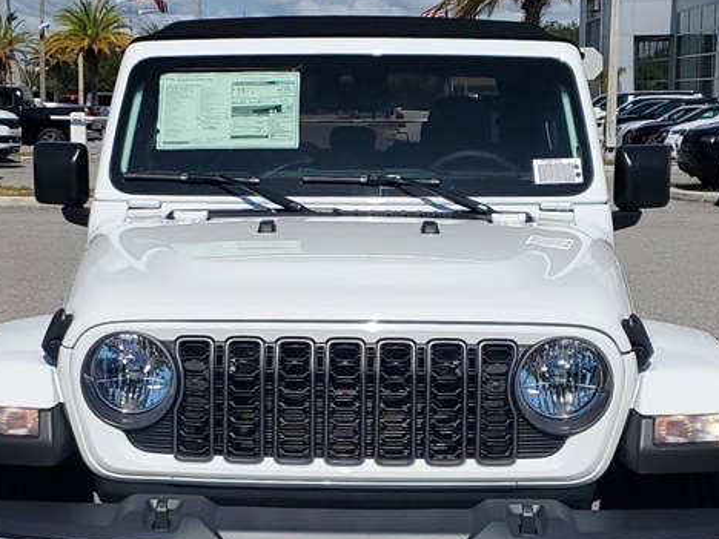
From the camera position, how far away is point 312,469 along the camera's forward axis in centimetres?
356

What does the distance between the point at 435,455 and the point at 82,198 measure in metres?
2.03

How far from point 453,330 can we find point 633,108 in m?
38.2

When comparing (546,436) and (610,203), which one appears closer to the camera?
(546,436)

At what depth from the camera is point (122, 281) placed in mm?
3785

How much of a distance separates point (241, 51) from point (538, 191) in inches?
40.8

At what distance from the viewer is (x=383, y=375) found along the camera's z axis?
3567mm

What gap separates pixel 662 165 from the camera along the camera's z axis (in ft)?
16.4

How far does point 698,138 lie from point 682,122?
8.84 meters

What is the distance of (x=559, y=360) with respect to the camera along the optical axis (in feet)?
11.9

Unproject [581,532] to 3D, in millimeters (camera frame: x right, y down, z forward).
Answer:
(475, 563, 3410)

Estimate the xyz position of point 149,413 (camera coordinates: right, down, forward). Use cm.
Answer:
(-47, 33, 358)

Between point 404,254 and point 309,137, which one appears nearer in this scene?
point 404,254

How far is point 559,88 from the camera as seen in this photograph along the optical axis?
5086 mm

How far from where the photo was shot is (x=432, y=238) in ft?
14.0

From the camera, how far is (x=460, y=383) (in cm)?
357

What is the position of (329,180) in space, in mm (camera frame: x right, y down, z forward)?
(-91, -268, 4828)

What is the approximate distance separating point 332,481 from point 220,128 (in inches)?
68.8

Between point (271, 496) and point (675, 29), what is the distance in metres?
61.4

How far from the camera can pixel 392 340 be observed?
355 cm

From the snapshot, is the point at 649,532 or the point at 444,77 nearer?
the point at 649,532
